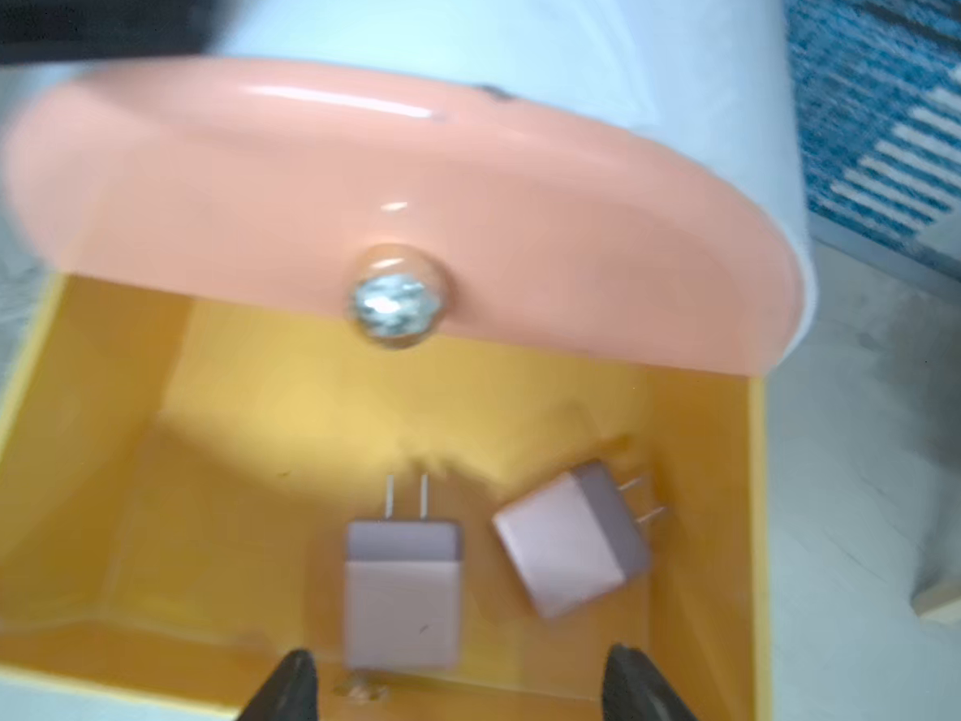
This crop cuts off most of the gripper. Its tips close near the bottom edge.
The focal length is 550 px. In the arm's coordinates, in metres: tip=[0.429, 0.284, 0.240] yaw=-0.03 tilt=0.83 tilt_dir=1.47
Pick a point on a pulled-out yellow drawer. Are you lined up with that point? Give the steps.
Pulled-out yellow drawer: at (48, 463)
Spot straight below the gripper: (443, 640)
Error right in the image ≈ -0.123 m
Error up in the image ≈ 0.046 m
Image right, in the arm's axes = (cos(yaw), sin(yaw)) = (cos(-0.03), sin(-0.03)) = (1.000, -0.030)
Image up, in the arm's axes = (-sin(yaw), cos(yaw)) = (0.030, 1.000)
Move = error right * image right + error up * image up = -0.123 * (1.000, -0.030) + 0.046 * (0.030, 1.000) = (-0.122, 0.050) m
Target = tip + move = (0.429, 0.284) + (-0.122, 0.050) = (0.307, 0.334) m
Length of the move = sqrt((-0.122)^2 + 0.050^2) = 0.132 m
Lined up (within 0.02 m)? 0.132 >= 0.02, so no
